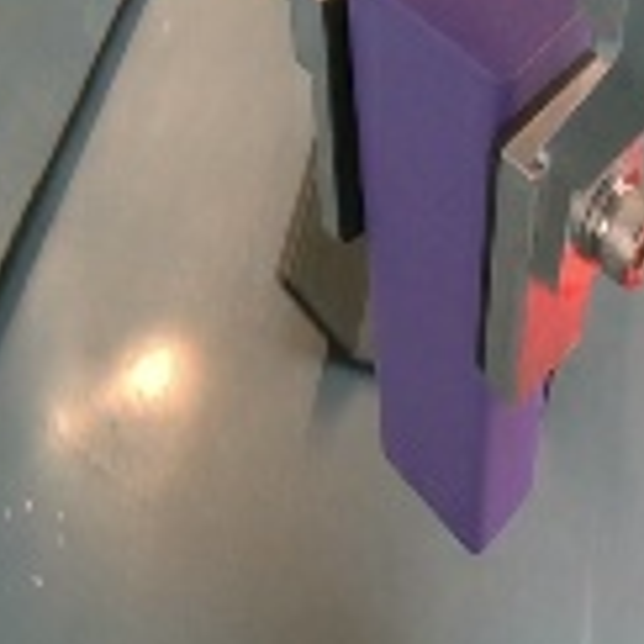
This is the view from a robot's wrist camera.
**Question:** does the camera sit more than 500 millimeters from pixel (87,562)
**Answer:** No

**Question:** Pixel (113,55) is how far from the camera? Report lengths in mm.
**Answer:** 427 millimeters

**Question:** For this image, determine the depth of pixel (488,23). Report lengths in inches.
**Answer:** 4.9 inches

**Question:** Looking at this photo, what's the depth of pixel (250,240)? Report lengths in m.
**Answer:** 0.369 meters

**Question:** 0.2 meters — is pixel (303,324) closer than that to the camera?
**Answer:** No

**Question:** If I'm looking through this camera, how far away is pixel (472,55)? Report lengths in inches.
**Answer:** 4.8 inches

